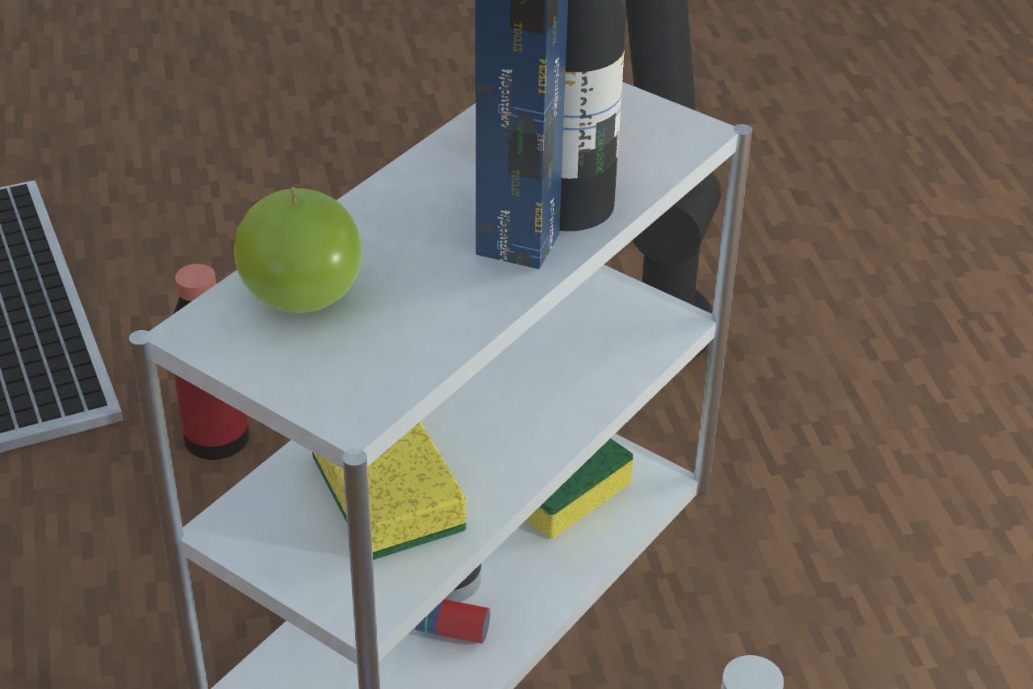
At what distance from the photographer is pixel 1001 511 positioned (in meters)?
1.388

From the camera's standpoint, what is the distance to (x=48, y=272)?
1577 millimetres

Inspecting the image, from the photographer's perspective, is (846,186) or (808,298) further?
(846,186)

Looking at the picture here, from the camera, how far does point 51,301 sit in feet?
5.075

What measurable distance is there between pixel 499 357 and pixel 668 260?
10.10 inches

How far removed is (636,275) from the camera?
161.3cm

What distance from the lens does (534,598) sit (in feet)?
4.240

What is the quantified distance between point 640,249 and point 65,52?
78.2cm

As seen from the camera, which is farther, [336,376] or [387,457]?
[387,457]

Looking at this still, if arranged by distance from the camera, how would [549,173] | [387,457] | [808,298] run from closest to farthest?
[549,173] < [387,457] < [808,298]

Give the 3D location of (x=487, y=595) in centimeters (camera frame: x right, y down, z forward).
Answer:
(-2.1, 18.7, 129.3)

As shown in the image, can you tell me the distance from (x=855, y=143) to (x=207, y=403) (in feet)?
2.496

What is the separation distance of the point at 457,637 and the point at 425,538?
0.172 m

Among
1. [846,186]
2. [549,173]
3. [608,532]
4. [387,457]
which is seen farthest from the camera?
[846,186]

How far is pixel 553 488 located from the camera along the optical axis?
116.1cm

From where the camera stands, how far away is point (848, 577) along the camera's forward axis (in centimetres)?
133.2

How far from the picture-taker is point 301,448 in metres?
1.173

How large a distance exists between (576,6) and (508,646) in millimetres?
491

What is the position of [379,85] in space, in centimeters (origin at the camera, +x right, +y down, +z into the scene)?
(-14.6, -27.6, 185.7)

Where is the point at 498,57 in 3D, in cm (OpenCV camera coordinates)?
(-1.0, -16.0, 97.1)

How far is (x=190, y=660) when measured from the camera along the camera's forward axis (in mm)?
1181

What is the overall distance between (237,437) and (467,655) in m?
0.294

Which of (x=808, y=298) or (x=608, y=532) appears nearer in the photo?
(x=608, y=532)
